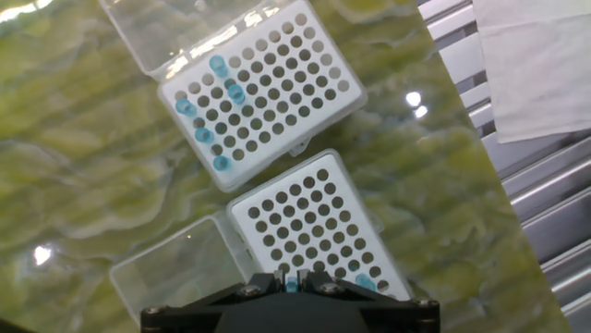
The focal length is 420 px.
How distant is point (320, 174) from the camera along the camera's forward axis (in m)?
0.283

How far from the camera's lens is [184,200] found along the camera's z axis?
32.9 centimetres

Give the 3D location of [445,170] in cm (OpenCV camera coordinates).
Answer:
(11.9, 0.6, 33.9)

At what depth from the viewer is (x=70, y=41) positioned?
0.327 m

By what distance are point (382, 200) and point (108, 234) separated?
0.713ft

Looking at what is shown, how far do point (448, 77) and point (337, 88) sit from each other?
116 mm

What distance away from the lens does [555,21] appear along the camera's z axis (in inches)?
13.59

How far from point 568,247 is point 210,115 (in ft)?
1.007

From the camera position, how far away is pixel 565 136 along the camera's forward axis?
0.346 metres

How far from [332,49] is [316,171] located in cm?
8.2

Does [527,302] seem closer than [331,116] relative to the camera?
No

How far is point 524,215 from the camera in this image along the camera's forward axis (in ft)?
1.129

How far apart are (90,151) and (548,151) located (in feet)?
1.207

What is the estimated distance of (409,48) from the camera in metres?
0.339

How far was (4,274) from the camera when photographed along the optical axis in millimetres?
321

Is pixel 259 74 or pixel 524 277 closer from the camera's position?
pixel 259 74

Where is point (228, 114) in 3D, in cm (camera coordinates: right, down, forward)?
(-4.6, -3.2, 27.5)

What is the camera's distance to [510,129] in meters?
0.343

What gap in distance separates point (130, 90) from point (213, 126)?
99 millimetres

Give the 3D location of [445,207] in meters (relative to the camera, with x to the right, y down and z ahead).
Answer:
(0.119, 0.036, 0.339)

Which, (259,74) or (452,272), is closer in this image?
(259,74)
